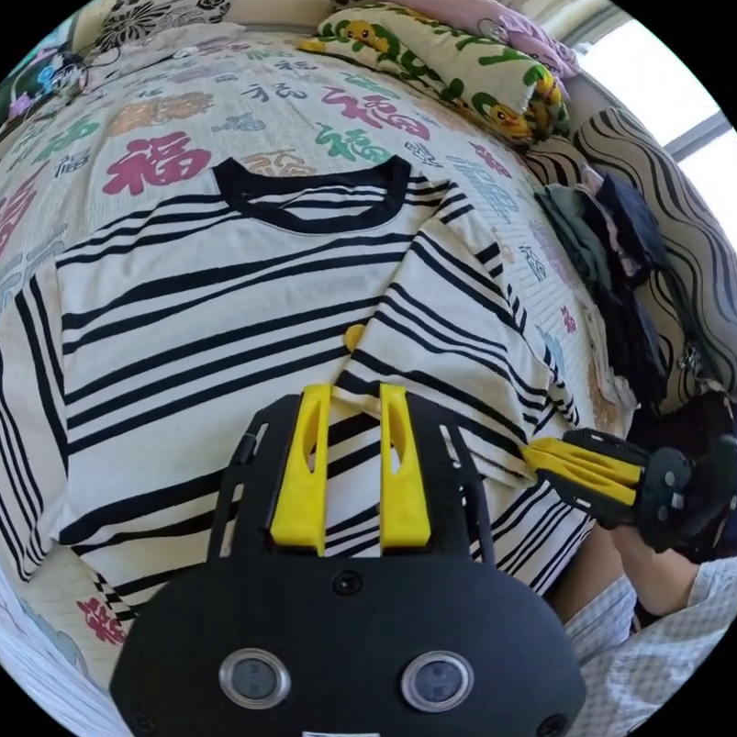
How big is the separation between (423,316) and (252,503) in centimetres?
19.6

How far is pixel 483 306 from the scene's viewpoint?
260 mm

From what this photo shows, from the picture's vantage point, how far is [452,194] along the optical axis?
0.267 metres

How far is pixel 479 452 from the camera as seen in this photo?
0.211 m

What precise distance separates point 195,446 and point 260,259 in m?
0.145

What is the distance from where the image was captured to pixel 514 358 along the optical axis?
0.862 ft

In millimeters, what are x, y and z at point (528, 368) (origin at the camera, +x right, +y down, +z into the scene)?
(184, -1, 267)

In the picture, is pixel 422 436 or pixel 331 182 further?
pixel 331 182

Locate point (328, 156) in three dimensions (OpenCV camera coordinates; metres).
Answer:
(-0.045, -0.259, 0.252)

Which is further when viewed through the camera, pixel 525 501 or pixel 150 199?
pixel 525 501

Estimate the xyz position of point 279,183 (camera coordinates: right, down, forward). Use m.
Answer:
(-0.085, -0.185, 0.210)

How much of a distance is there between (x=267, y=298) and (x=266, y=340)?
1.32 inches

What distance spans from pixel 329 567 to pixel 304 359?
5.72 inches

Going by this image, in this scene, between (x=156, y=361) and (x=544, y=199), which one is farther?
(x=544, y=199)

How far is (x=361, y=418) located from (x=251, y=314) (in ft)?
0.354

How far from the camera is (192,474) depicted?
130mm

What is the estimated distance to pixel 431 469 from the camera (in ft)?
0.259

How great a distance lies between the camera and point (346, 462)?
0.169 metres

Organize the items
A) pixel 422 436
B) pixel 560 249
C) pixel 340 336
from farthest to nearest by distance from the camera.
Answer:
pixel 560 249
pixel 340 336
pixel 422 436

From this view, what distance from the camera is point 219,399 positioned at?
14.9cm

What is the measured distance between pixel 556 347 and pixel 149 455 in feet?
1.557

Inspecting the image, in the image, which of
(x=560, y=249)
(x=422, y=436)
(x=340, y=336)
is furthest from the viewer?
(x=560, y=249)

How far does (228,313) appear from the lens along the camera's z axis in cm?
16.4
